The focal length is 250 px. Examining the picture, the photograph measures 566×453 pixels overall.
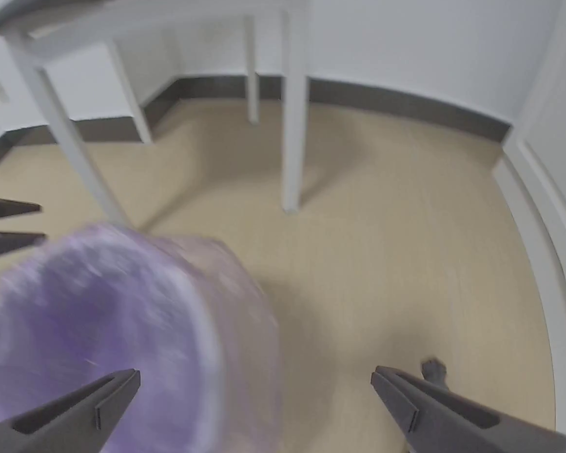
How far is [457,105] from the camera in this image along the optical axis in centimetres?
71.8

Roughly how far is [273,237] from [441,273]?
13.13 inches

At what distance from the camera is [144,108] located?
2.118 ft

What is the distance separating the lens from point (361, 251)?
46.5 centimetres

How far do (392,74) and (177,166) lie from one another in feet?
2.28

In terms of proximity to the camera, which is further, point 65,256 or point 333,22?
point 333,22

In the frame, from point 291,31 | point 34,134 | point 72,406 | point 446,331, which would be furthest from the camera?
point 34,134

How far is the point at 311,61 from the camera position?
0.73m

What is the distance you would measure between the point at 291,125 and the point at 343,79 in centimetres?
51.8

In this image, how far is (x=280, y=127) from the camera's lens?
2.367 feet

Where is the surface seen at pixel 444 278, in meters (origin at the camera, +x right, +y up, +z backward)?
(0.311, -0.093, -0.435)

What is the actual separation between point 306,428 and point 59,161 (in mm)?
1002

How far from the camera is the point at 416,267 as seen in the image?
1.470ft

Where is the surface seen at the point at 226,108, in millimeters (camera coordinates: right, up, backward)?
(-180, 400, -798)

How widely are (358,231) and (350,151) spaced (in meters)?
0.26

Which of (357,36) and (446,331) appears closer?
(446,331)

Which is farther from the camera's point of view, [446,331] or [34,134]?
[34,134]

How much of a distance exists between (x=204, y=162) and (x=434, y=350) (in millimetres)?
631

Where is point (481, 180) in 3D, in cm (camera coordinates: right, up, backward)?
(57.2, 14.0, -62.9)

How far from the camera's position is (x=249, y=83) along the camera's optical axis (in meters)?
0.64

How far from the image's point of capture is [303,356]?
0.35 meters

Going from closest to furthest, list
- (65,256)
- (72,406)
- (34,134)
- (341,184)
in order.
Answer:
1. (72,406)
2. (65,256)
3. (341,184)
4. (34,134)

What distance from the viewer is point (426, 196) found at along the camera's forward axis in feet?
1.87
